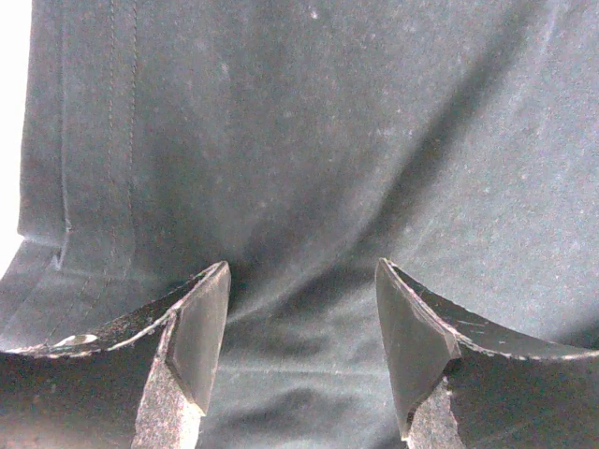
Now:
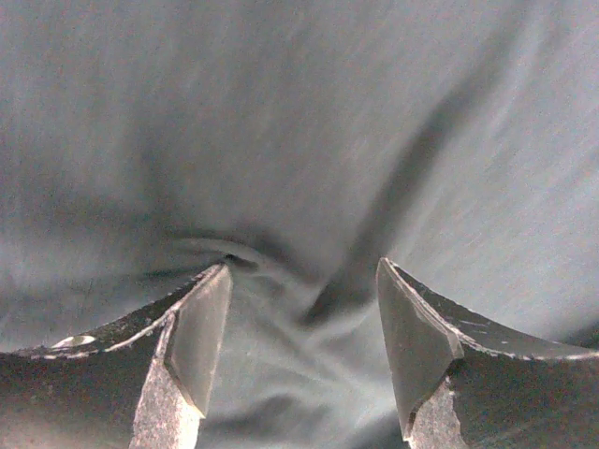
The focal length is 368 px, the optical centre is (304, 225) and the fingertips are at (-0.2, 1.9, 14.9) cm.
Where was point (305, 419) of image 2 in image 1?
[328, 411]
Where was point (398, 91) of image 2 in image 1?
[408, 80]
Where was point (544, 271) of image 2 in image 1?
[559, 264]
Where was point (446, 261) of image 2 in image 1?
[455, 256]
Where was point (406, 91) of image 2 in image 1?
[416, 80]
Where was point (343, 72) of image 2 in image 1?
[353, 63]
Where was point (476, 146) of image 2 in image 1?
[488, 135]
